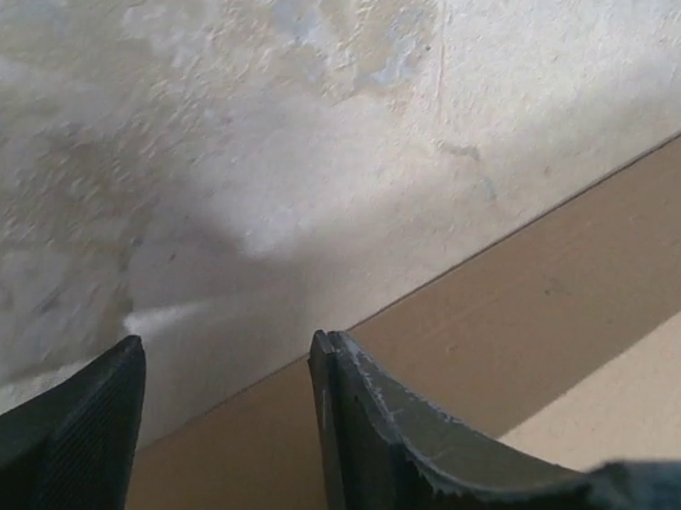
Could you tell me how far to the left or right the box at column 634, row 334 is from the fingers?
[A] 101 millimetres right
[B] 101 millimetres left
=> A
